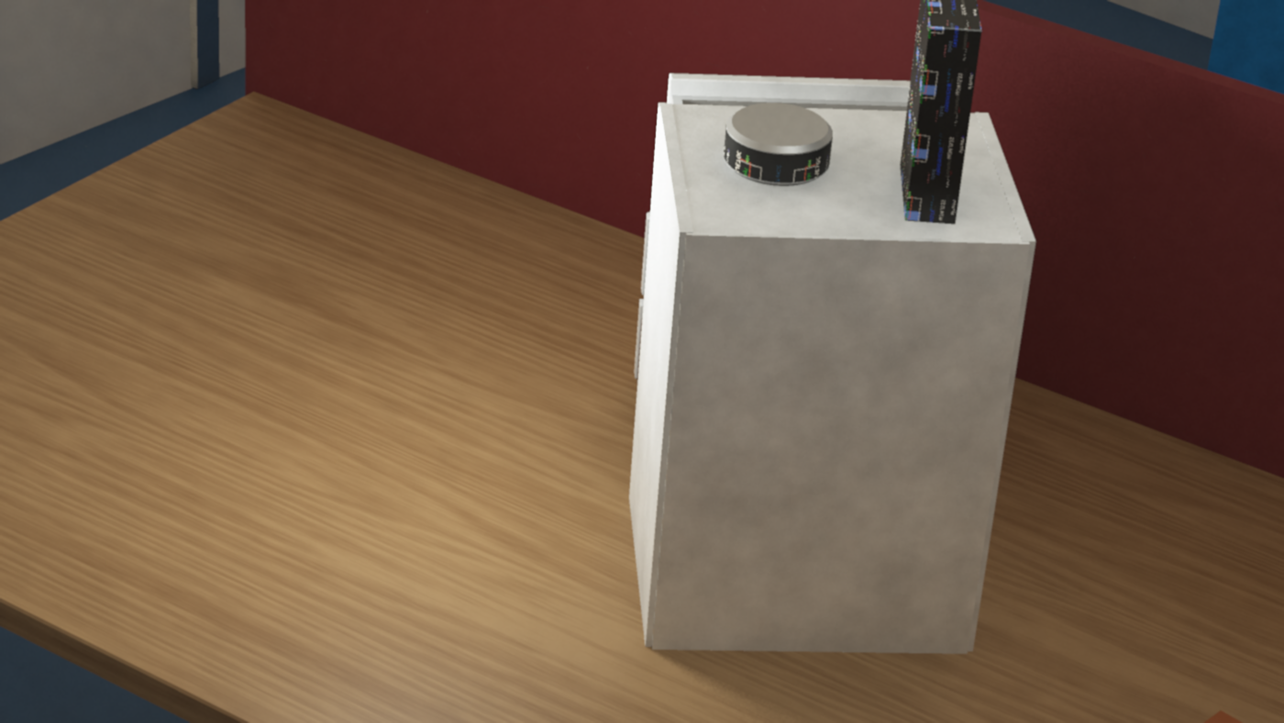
| distance from camera to the box at (939, 108) (centimetres) | 221 |
| distance between the can at (778, 144) and point (975, 603) (centimetres) | 43 |
| est. distance the box at (939, 108) to point (929, 517) (centimetres) | 36 |
